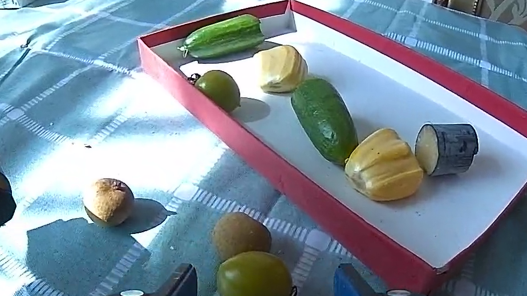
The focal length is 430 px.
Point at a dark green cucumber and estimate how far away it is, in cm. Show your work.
Position in the image: (321, 111)
Edges: (305, 133), (347, 109)
Size in pixels = sqrt((347 - 305)^2 + (133 - 109)^2) = 48 px
True size ≈ 3.2 cm
Depth = focal length * true size / size in pixels = 430 * 3.2 / 48 = 28.7 cm
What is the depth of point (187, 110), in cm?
32.8
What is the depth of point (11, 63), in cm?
39.6
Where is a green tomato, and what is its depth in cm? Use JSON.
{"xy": [252, 281], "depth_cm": 19.0}
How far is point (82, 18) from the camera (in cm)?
47.9
